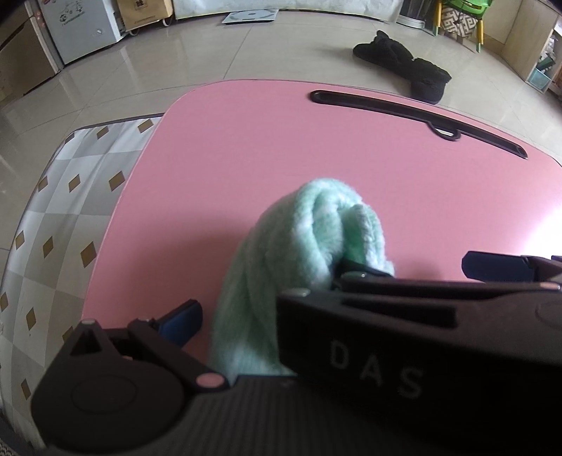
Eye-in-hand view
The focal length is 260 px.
Question: depth of pixel (213,137)
Reply in plain English.
Answer: 213 mm, roughly.

Question: Need depth of pixel (332,87) from the camera. Reply in plain English.
Answer: 242 mm, roughly.

Question: is the camera less than 90 mm away from pixel (434,140)
Answer: no

Question: Estimate the true distance between pixel (434,140) and pixel (368,135). Reply in plain English.
Answer: My estimate is 72 mm.

Question: Compute the depth of pixel (72,211) in camera coordinates. Reply in plain English.
Answer: It's roughly 481 mm from the lens.

Question: what depth is pixel (109,236) at
Reply in plain English.
Answer: It's roughly 174 mm from the lens.

